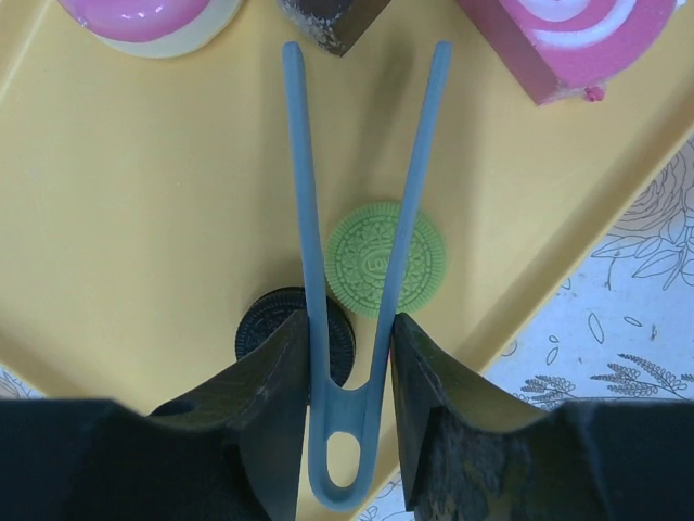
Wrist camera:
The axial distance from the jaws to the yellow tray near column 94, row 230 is 5 centimetres.
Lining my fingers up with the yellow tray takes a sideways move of 10 centimetres to the left.
